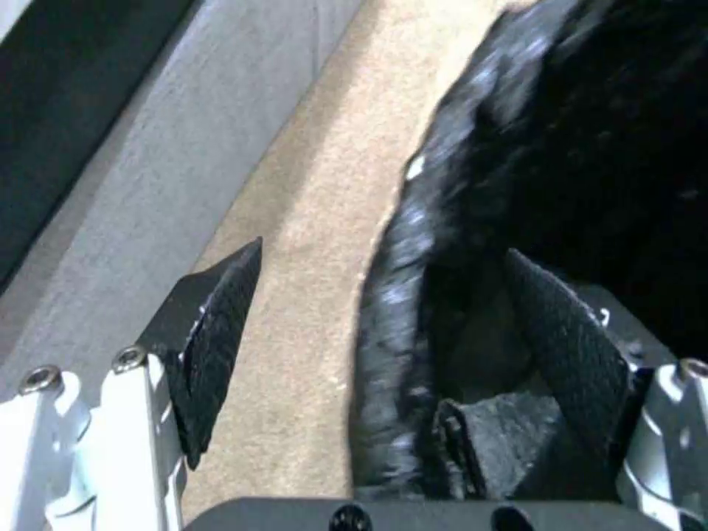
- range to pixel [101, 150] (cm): 24.2
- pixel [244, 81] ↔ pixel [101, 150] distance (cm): 14.9
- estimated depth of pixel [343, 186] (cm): 42.8
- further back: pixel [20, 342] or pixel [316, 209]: pixel [316, 209]
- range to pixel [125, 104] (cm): 24.5
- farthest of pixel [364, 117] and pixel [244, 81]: pixel [364, 117]
